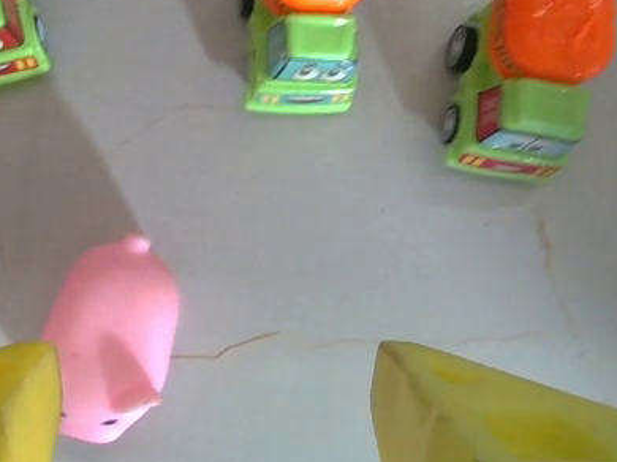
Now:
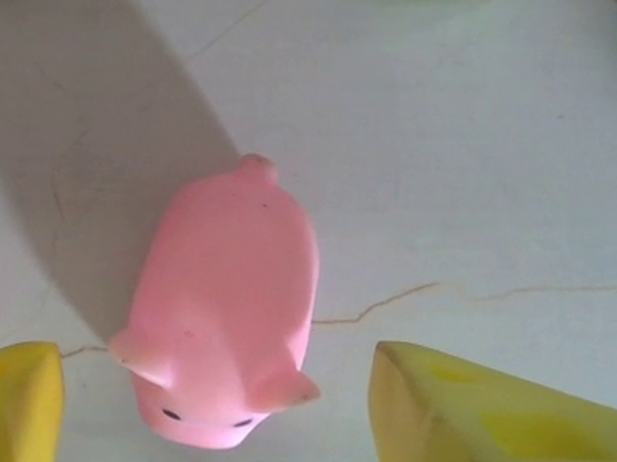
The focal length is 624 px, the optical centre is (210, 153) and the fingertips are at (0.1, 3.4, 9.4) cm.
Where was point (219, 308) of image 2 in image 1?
[97, 338]
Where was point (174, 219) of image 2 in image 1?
[77, 273]
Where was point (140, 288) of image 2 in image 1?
[47, 322]
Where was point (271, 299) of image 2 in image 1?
[134, 334]
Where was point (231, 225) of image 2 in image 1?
[112, 280]
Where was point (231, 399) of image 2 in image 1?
[100, 403]
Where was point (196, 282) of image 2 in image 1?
[83, 319]
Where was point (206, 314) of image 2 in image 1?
[88, 341]
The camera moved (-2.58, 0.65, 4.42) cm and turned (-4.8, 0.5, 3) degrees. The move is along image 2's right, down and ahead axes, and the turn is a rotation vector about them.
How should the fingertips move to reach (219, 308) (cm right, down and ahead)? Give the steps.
In image 1: (97, 338)
Lens distortion: small
With the camera's turn undone = (97, 338) rotated by (4.8, -0.5, -3) degrees = (102, 288)
Disparity in x = 102 - 219 = -117 px
Pixels from centre = 102 - 210 = -108 px
Depth = (focal length * move right - pixels from centre * move ahead) / disparity = (624 * (-2.58) - (-108) * 4.42) / (-117) = (-1609.92 - (-477.36)) / (-117) = -1132.56 / (-117) = 9.7 cm
Right of the camera = (x - centre x) * depth / focal length = (219 - 210) * 9.7 / 624 = 0.1 cm
Down from the camera = (y - centre y) * depth / focal length = (308 - 153) * 9.7 / 624 = 2.4 cm
Offset = (right, down, depth) - fingertips = (0.1, 2.4, 9.7) - (0.1, 3.4, 9.4) = (0.0, -1.0, 0.3) cm
Would closing now pinch that exact spot? maybe
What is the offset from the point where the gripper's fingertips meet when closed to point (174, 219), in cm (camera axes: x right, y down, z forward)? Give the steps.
In image 1: (77, 273)
Lens distortion: small
With the camera's turn undone = (77, 273) rotated by (4.8, -0.5, -3) degrees = (78, 227)
Disparity in x = 78 - 174 = -96 px
Pixels from centre = 78 - 210 = -132 px
Depth = (focal length * move right - pixels from centre * move ahead) / disparity = (624 * (-2.58) - (-132) * 4.42) / (-96) = (-1609.92 - (-583.44)) / (-96) = -1026.48 / (-96) = 10.7 cm
Right of the camera = (x - centre x) * depth / focal length = (174 - 210) * 10.7 / 624 = -0.6 cm
Down from the camera = (y - centre y) * depth / focal length = (219 - 153) * 10.7 / 624 = 1.1 cm
Offset = (right, down, depth) - fingertips = (-0.6, 1.1, 10.7) - (0.1, 3.4, 9.4) = (-0.7, -2.3, 1.3) cm
Would closing now pinch that exact spot? no
